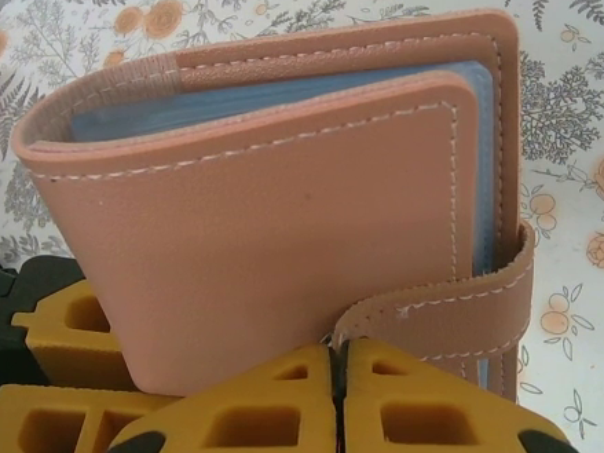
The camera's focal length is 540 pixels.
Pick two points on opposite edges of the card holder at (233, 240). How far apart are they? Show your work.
Actual size: about 7.3 cm
Opposite edges: (66, 240), (517, 203)
Size in pixels = sqrt((517 - 66)^2 + (240 - 203)^2) = 453 px
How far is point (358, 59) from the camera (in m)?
0.09
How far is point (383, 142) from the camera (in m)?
0.07
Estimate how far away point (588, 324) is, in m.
0.26
